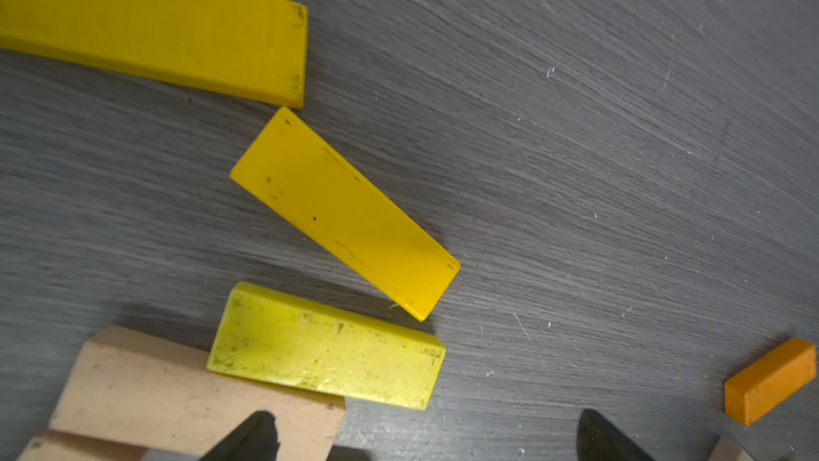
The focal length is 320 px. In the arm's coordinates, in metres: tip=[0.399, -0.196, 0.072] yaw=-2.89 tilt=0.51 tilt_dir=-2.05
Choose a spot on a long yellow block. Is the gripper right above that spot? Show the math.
Long yellow block: at (285, 340)
Going straight down, the gripper lands at: (383, 370)
Error right in the image ≈ -0.037 m
Error up in the image ≈ 0.017 m
Image right, in the arm's axes = (cos(yaw), sin(yaw)) = (cos(-2.89), sin(-2.89)) = (-0.969, -0.249)
Image up, in the arm's axes = (-sin(yaw), cos(yaw)) = (0.249, -0.969)
Move = error right · image right + error up · image up = -0.037 · (-0.969, -0.249) + 0.017 · (0.249, -0.969) = (0.040, -0.007) m
Target = tip + move = (0.399, -0.196) + (0.040, -0.007) = (0.439, -0.203) m
Distance to move = √(0.040² + (-0.007)²) = 0.041 m
Lined up (within 0.02 m)? 0.041 ≥ 0.02, so no
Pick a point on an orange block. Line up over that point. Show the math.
Orange block: at (768, 381)
Going straight down, the gripper lands at: (383, 370)
Error right in the image ≈ 0.288 m
Error up in the image ≈ -0.052 m
Image right, in the arm's axes = (cos(yaw), sin(yaw)) = (cos(-2.89), sin(-2.89)) = (-0.969, -0.249)
Image up, in the arm's axes = (-sin(yaw), cos(yaw)) = (0.249, -0.969)
Move = error right · image right + error up · image up = 0.288 · (-0.969, -0.249) + (-0.052) · (0.249, -0.969) = (-0.292, -0.021) m
Target = tip + move = (0.399, -0.196) + (-0.292, -0.021) = (0.107, -0.217) m
Distance to move = √((-0.292)² + (-0.021)²) = 0.293 m
Lined up before moving (within 0.02 m)? 0.293 ≥ 0.02, so no
